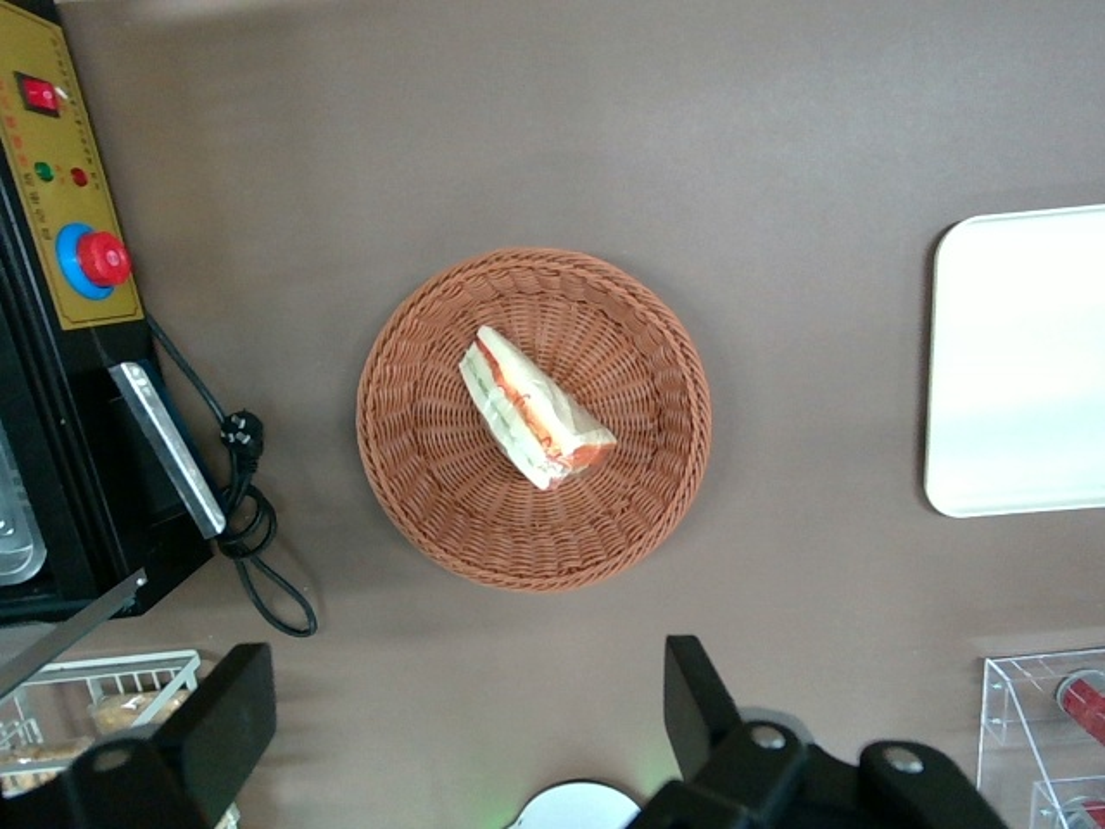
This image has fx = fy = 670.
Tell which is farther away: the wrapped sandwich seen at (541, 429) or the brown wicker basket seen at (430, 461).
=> The brown wicker basket
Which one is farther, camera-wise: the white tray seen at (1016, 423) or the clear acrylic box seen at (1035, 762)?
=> The clear acrylic box
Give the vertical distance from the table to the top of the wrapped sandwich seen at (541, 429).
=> Around 122 millimeters
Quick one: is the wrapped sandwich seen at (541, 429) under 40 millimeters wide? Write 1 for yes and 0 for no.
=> 0
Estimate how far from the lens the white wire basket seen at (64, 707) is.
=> Around 696 millimeters
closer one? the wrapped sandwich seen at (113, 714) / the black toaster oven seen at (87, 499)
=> The black toaster oven
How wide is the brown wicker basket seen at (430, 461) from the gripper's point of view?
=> Around 289 millimeters
